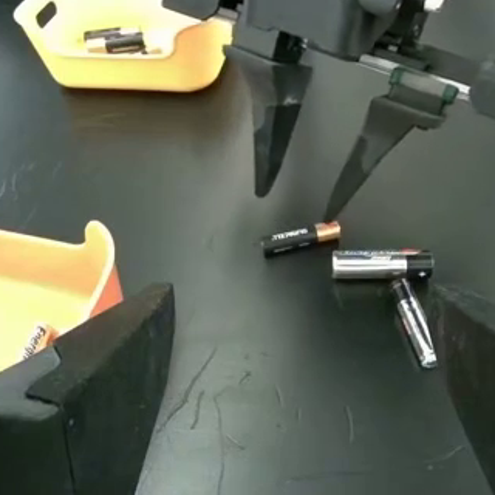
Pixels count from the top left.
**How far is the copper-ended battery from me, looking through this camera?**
roughly 28.0 centimeters

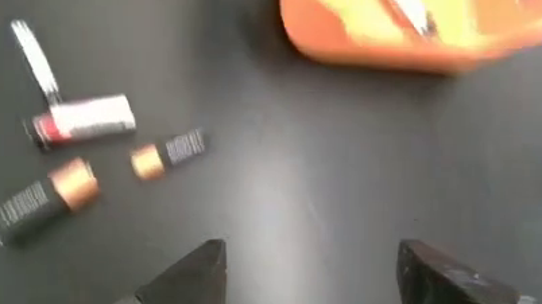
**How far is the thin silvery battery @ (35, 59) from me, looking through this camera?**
roughly 22.2 centimeters

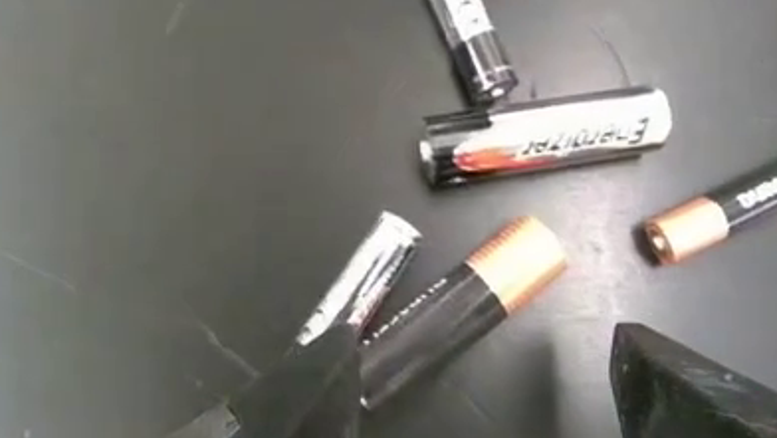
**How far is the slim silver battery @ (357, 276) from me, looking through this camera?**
roughly 13.0 centimeters

